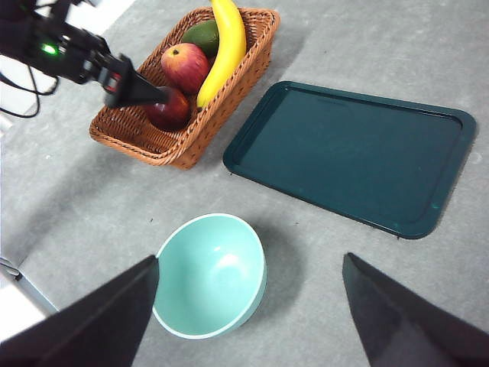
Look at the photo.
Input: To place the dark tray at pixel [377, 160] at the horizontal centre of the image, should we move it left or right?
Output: Left
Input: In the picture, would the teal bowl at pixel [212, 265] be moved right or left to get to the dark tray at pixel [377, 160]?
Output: Right
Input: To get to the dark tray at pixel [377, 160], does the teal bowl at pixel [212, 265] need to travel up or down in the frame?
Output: Up
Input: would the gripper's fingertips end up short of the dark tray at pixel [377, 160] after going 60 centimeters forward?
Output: No
